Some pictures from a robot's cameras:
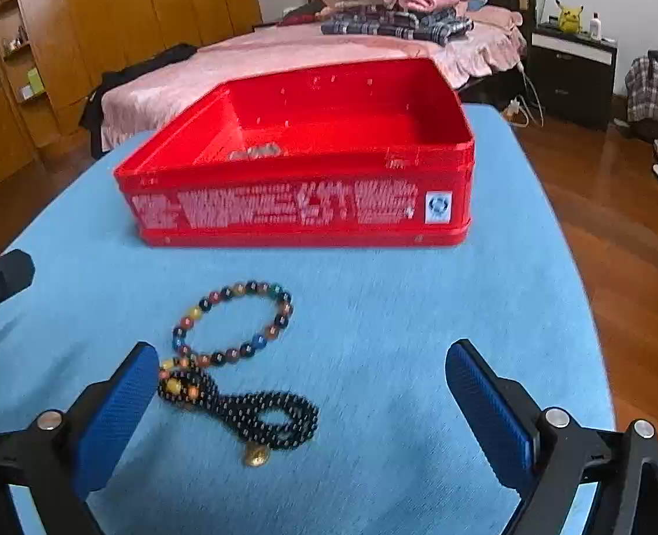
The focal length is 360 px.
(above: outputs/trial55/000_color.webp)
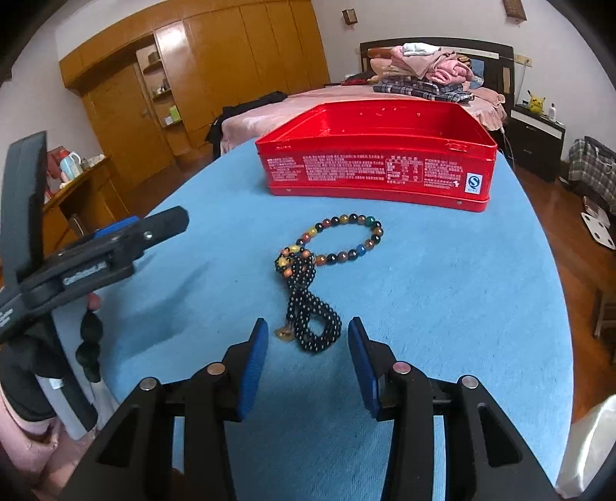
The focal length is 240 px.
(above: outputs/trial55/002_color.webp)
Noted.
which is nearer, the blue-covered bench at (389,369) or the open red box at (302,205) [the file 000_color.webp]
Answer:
The blue-covered bench, it seems.
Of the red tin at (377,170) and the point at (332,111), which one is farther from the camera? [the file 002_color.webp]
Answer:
The point at (332,111).
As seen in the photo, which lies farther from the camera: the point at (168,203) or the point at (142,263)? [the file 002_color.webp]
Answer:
It's the point at (168,203).
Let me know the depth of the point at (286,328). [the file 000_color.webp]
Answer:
The point at (286,328) sits about 190 mm away.
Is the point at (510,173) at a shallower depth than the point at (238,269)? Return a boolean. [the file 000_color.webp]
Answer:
False
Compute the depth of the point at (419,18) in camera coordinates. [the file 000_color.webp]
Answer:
Maybe 1056 mm.
